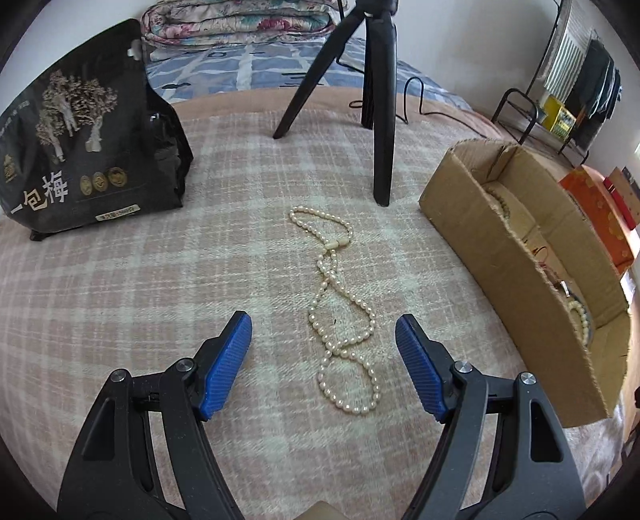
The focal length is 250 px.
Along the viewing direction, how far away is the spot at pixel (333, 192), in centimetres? Roughly 19.6 cm.
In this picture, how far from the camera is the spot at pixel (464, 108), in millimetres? Roughly 446 mm.
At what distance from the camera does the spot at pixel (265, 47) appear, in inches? Roughly 22.7 in.
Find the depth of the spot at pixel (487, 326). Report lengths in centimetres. Roughly 14.3 cm.
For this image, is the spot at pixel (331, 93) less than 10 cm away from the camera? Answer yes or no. No.
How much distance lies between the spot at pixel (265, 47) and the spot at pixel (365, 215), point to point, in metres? Roughly 0.778 m.
